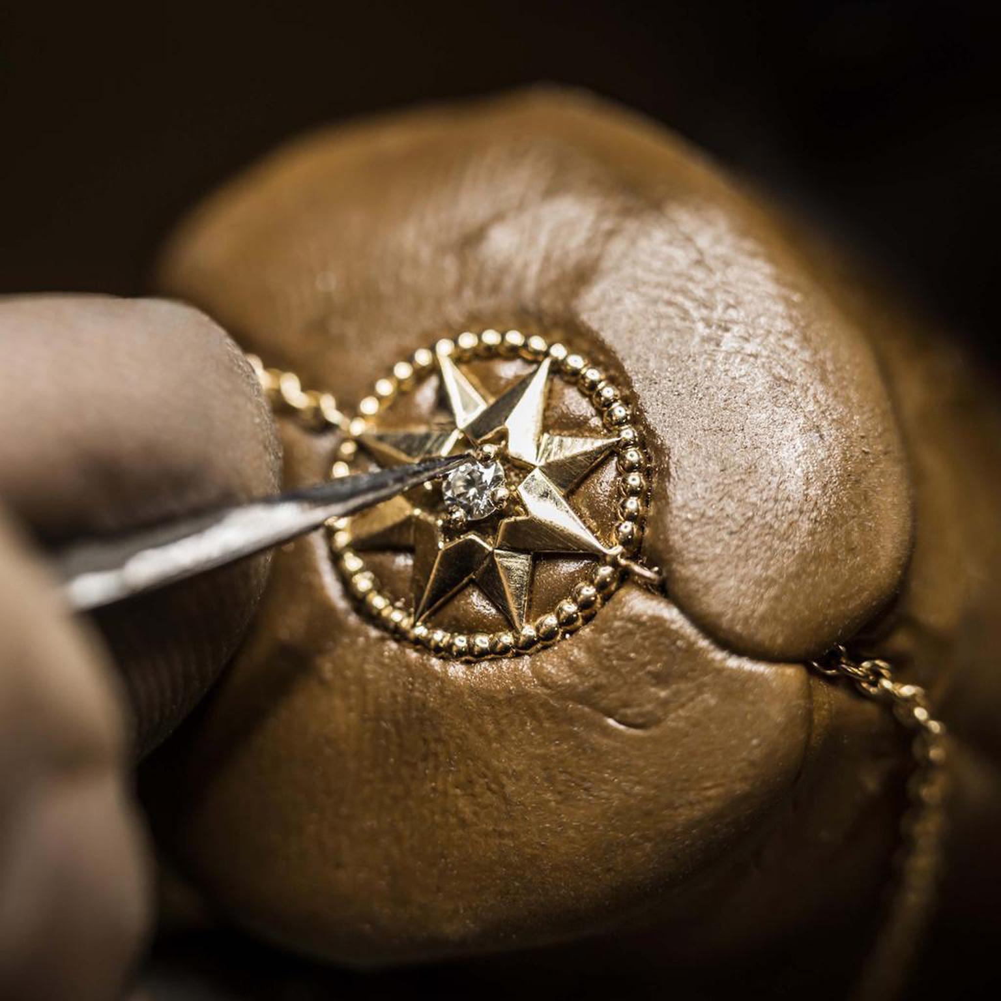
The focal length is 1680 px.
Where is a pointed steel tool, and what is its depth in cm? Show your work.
Pixel: (223, 536)
Edge pixels: (64, 584), (466, 457)
Size in pixels = √((466 - 64)² + (584 - 457)²) = 422 px
Physical size ≈ 1.2 cm
Depth = focal length × physical size / size in pixels = 1680 × 1.2 / 422 = 4.8 cm
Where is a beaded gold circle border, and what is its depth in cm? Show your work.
Pixel: (580, 591)
Edge pixels: (431, 651), (569, 350)
Size in pixels = √((569 - 431)² + (651 - 350)²) = 331 px
Physical size ≈ 1.1 cm
Depth = focal length × physical size / size in pixels = 1680 × 1.1 / 331 = 5.6 cm
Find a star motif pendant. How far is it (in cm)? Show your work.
Pixel: (491, 496)
Edge pixels: (425, 646), (560, 345)
Size in pixels = √((560 - 425)² + (646 - 345)²) = 330 px
Physical size ≈ 1.1 cm
Depth = focal length × physical size / size in pixels = 1680 × 1.1 / 330 = 5.6 cm
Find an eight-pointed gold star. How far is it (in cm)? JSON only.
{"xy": [515, 530], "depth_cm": 5.6}
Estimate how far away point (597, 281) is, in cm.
5.9
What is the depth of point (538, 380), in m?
0.058
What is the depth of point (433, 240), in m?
0.061
